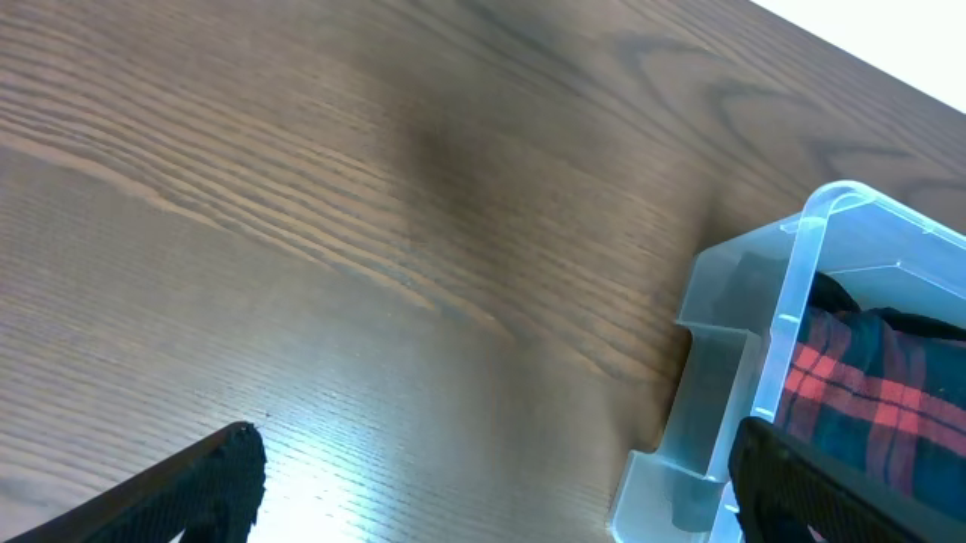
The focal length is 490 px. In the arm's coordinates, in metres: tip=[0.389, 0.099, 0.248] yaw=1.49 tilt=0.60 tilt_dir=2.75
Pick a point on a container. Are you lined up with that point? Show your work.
Container: pixel (856, 236)
Where the gripper would land if lowered straight down: (407, 360)
Gap right in the picture ~ 0.266 m
Gap up in the picture ~ 0.083 m
Picture right, in the arm's axes = (cos(yaw), sin(yaw)) = (cos(1.49), sin(1.49)) = (0.081, 0.997)
Picture up, in the arm's axes = (-sin(yaw), cos(yaw)) = (-0.997, 0.081)
Move = gap right * picture right + gap up * picture up = 0.266 * (0.081, 0.997) + 0.083 * (-0.997, 0.081) = (-0.061, 0.272) m
Goal = tip + move = (0.389, 0.099) + (-0.061, 0.272) = (0.328, 0.371) m
Distance to move = sqrt((-0.061)**2 + 0.272**2) = 0.279 m
Lined up (within 0.02 m)? 0.279 >= 0.02, so no
